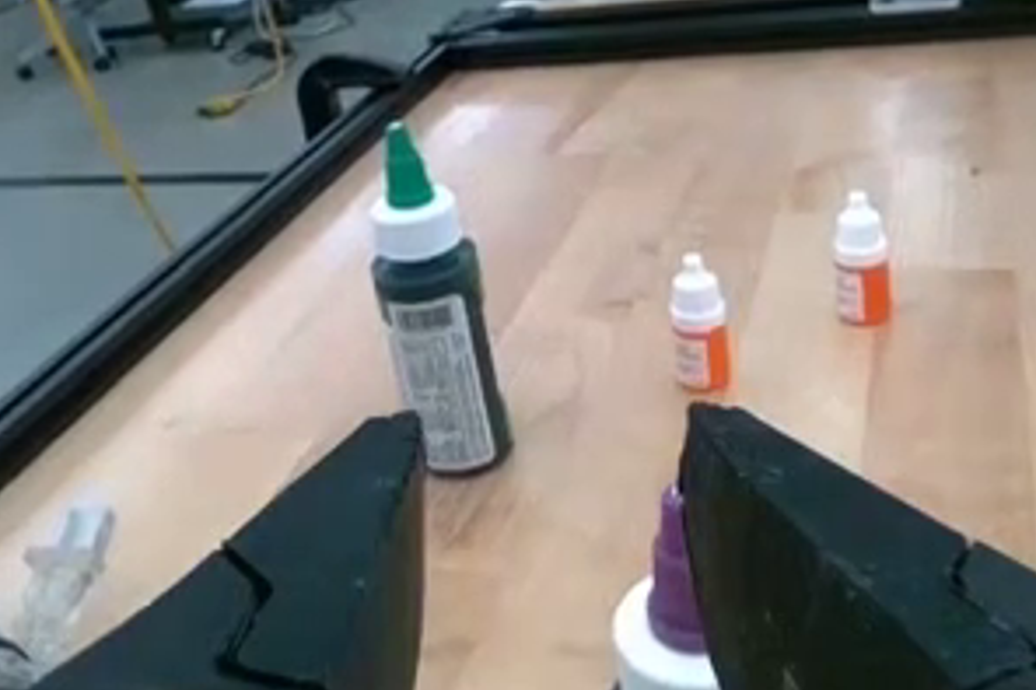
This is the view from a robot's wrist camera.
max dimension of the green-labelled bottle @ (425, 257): 0.120 m.
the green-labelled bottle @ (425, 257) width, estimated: 0.033 m.
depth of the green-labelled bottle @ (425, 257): 0.353 m.
